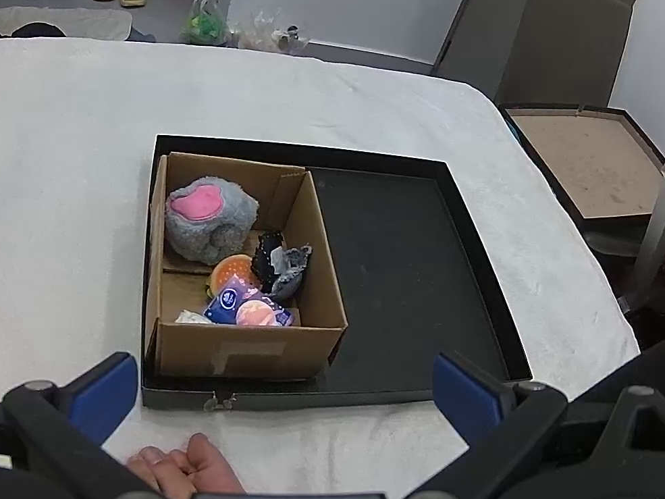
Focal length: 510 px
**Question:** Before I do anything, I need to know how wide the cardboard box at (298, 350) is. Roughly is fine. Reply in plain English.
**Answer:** About 160 mm, judging by the image.

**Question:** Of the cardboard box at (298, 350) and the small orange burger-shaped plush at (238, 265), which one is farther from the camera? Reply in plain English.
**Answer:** The small orange burger-shaped plush sits farther back.

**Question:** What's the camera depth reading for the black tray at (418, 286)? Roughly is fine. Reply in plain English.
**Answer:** 574 mm, roughly.

